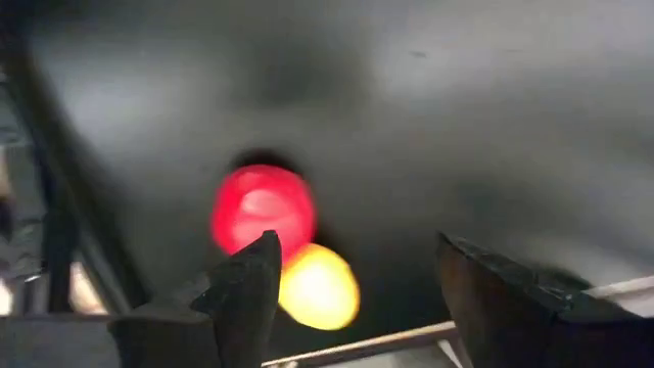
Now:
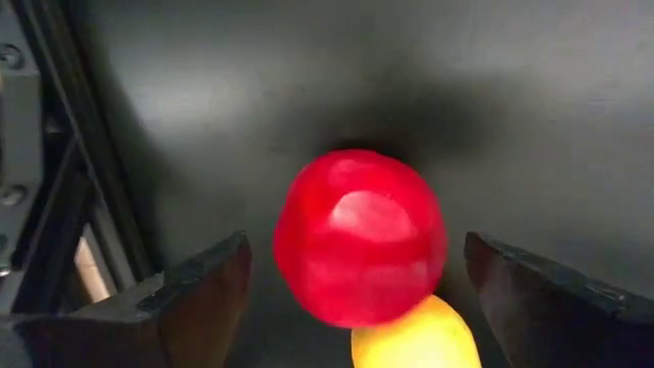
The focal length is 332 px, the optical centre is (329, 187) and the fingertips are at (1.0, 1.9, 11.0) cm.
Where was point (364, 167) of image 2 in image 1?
[260, 176]
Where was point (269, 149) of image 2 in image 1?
[196, 169]
